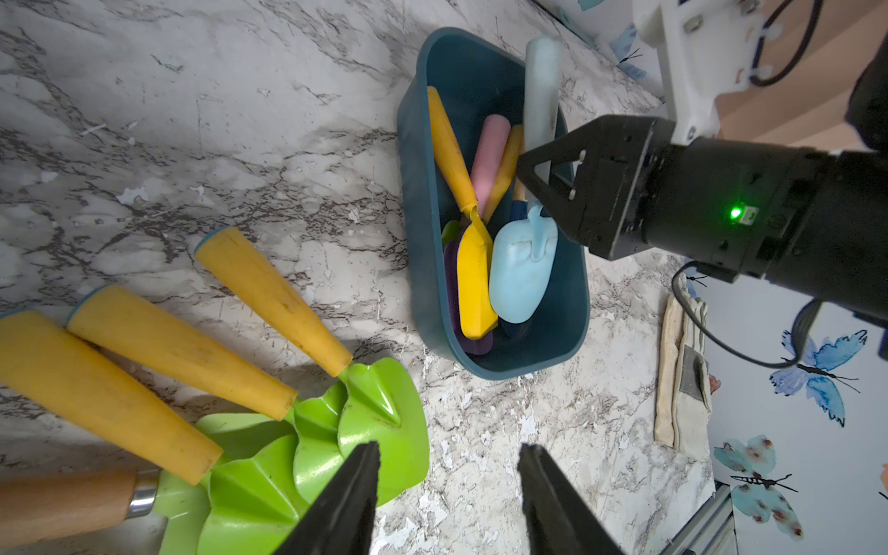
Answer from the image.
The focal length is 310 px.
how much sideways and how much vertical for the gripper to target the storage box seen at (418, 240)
Approximately 21 mm left and 11 mm up.
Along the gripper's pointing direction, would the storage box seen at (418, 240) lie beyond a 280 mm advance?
No.
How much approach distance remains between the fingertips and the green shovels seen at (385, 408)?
87 mm in the pointing direction.
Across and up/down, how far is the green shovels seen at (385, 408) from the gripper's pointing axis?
Go 42 mm left and 75 mm down.
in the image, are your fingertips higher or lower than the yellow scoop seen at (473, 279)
In the image, the fingertips appear lower than the yellow scoop seen at (473, 279).
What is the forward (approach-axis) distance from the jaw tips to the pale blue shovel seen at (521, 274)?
The pale blue shovel seen at (521, 274): 156 mm.
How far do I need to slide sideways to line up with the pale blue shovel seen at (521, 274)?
From here, 58 mm right.
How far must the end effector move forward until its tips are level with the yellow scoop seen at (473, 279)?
That'd be 159 mm.
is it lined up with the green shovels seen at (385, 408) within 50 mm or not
No.
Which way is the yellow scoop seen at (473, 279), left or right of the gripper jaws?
Going by the photo, right.
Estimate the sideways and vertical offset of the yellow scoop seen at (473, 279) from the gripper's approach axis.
It's 20 mm right and 21 mm down.
